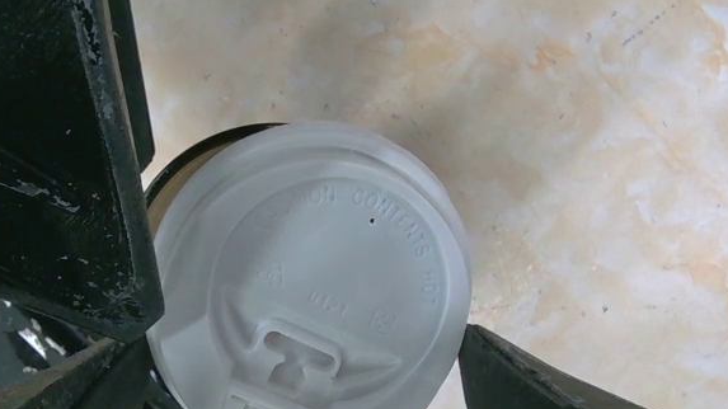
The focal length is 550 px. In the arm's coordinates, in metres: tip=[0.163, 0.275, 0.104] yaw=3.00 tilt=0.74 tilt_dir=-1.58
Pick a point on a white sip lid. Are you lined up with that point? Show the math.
White sip lid: at (311, 236)
Spot straight below the gripper: (303, 341)
Gap right in the image ≈ 0.004 m
Gap up in the image ≈ 0.029 m
Image right, in the arm's axes = (cos(yaw), sin(yaw)) = (cos(3.00), sin(3.00)) = (-0.990, 0.141)
Image up, in the arm's axes = (-sin(yaw), cos(yaw)) = (-0.141, -0.990)
Move = gap right * image right + gap up * image up = 0.004 * (-0.990, 0.141) + 0.029 * (-0.141, -0.990) = (-0.008, -0.028) m
Target = tip + move = (0.163, 0.275) + (-0.008, -0.028) = (0.155, 0.247) m
Length of the move = sqrt((-0.008)^2 + (-0.028)^2) = 0.029 m
Lined up (within 0.02 m)? 0.029 >= 0.02, so no
